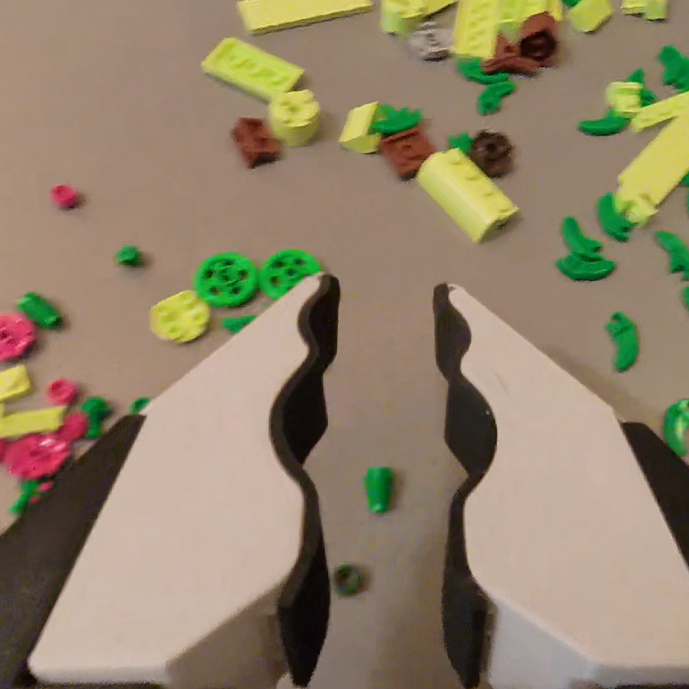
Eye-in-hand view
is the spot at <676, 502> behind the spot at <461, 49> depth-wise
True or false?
False.
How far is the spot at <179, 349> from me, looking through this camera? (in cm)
20.1 centimetres.
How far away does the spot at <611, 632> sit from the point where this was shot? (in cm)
6.4 centimetres.
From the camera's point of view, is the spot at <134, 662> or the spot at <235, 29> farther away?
The spot at <235, 29>.
